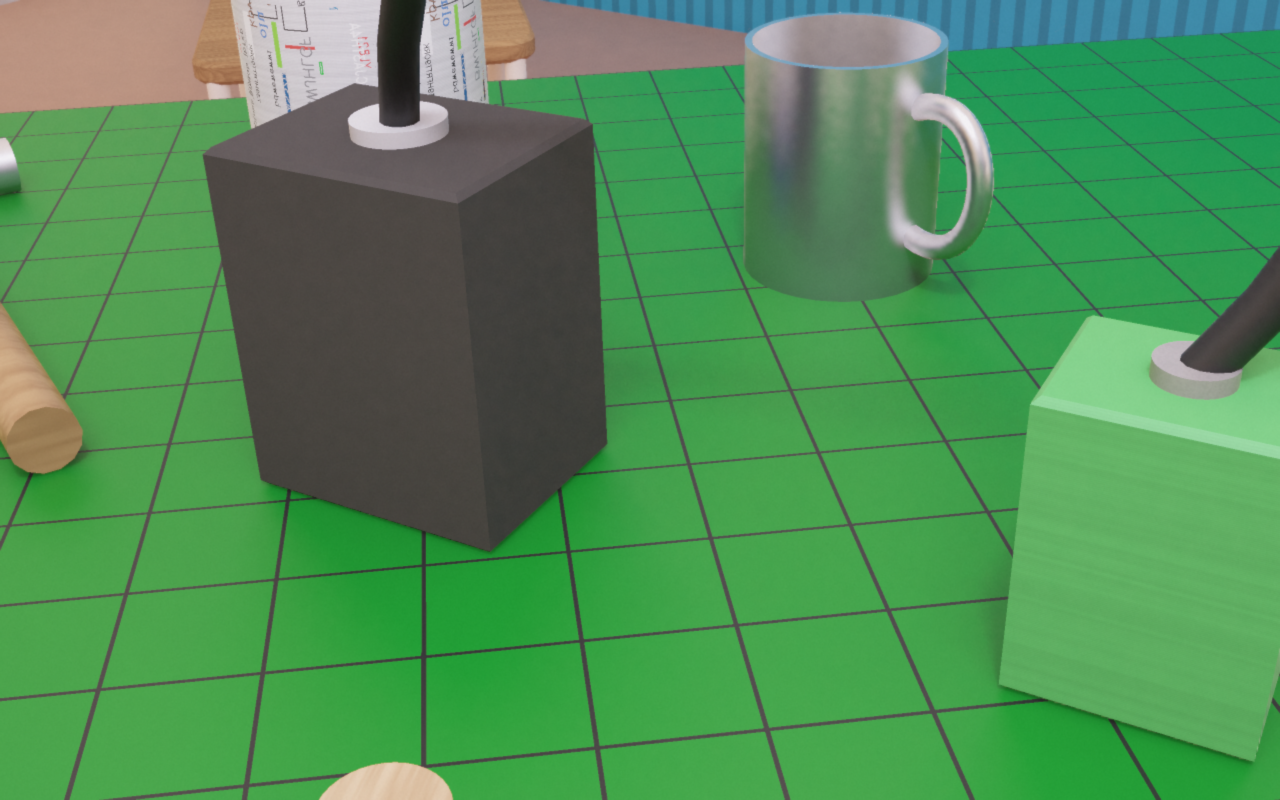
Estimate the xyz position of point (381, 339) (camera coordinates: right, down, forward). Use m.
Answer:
(-0.077, -0.018, 0.448)

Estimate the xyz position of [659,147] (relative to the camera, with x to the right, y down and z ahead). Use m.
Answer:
(0.010, -0.131, 0.785)

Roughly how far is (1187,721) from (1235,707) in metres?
0.013

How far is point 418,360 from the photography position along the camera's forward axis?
44.4 cm

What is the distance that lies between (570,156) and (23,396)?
0.688ft

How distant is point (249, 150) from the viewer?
446 mm

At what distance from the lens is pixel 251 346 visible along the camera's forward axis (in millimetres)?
478

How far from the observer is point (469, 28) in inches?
21.05

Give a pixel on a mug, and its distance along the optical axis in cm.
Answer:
[852, 156], 58.7 cm

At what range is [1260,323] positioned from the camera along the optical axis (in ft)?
1.150

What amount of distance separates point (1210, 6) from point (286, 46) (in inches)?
110.77

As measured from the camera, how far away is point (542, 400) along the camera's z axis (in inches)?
18.66

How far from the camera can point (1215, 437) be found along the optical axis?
1.130ft

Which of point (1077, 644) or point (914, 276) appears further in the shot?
point (914, 276)

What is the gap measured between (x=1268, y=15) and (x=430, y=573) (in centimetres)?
286.2

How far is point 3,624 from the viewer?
444 millimetres

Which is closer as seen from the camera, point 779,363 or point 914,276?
point 779,363

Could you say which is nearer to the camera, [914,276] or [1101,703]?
[1101,703]
